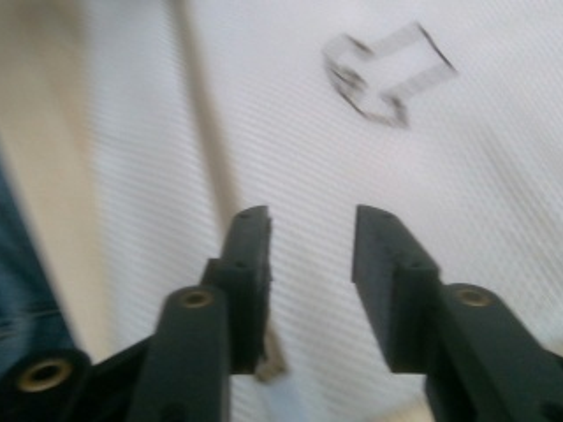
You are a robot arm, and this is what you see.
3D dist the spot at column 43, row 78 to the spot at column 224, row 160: 14.4 cm
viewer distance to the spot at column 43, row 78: 24.3 cm
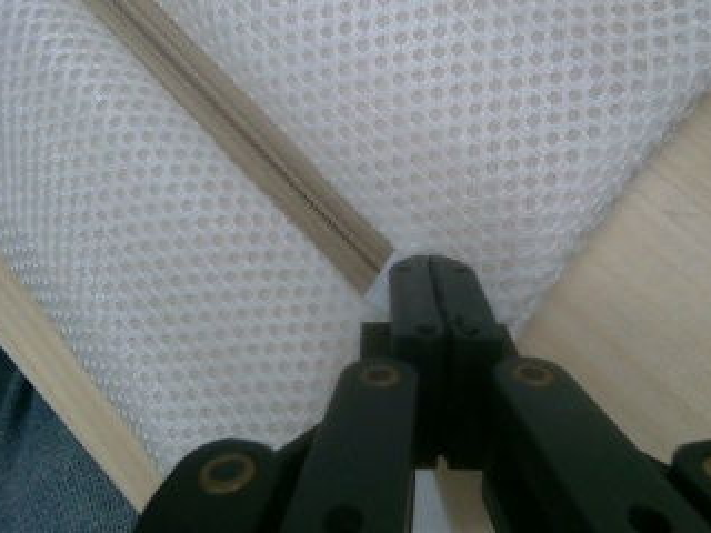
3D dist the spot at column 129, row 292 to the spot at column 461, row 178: 8.5 cm
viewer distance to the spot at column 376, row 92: 11.2 cm
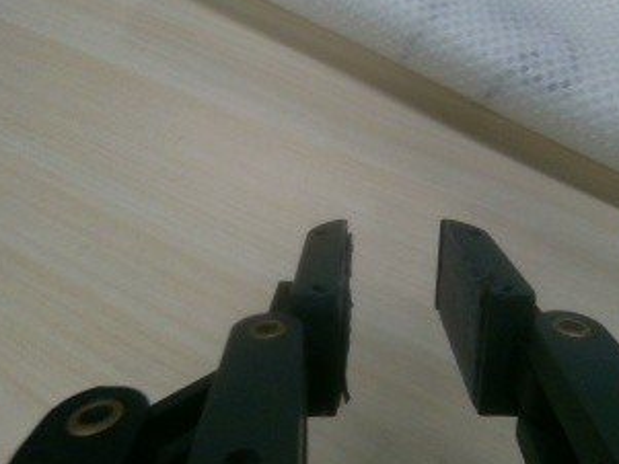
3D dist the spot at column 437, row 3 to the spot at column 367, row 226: 8.7 cm
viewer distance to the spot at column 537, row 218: 14.4 cm
